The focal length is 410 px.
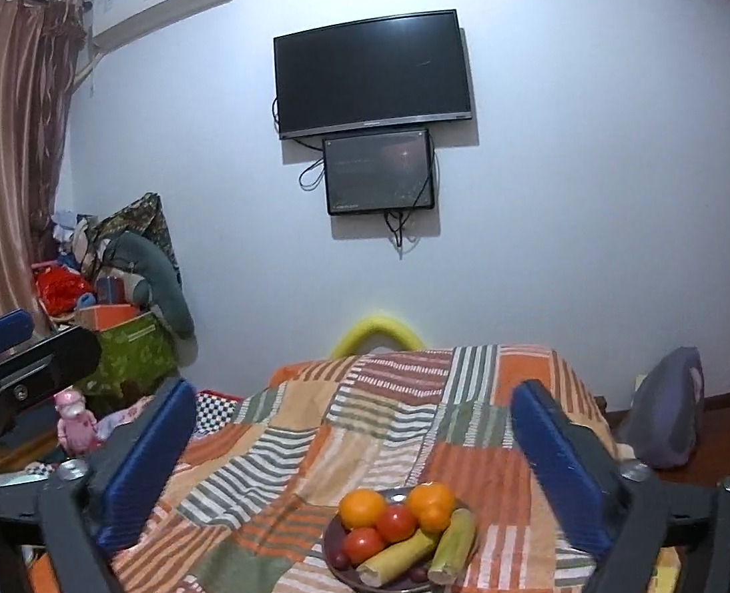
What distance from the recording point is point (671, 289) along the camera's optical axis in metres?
1.332

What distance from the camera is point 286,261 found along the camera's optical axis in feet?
5.412

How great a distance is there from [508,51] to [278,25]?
93.8 centimetres

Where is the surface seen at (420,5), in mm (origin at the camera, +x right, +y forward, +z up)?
(224, 1298, 1118)

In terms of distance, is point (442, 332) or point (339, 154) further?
point (442, 332)

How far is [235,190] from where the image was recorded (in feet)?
5.337

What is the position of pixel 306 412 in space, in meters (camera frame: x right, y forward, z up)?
(-0.111, 0.770, -0.224)

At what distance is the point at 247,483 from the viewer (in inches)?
23.79

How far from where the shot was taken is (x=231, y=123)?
1.565m

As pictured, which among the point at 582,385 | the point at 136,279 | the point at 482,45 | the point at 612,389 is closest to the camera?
the point at 582,385

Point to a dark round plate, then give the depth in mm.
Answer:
[347,575], 397 mm

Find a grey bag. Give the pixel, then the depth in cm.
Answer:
(666, 405), 117.8 cm

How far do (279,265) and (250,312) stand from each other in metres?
0.256

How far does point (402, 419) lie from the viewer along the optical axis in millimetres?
739

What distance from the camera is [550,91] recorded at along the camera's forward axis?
128.1 cm

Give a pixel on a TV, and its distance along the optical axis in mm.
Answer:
[374, 73], 1334 mm

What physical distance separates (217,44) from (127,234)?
3.100 feet

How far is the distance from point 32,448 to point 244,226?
1191mm

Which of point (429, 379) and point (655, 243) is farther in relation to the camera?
point (655, 243)

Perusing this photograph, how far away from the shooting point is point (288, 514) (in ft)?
1.710
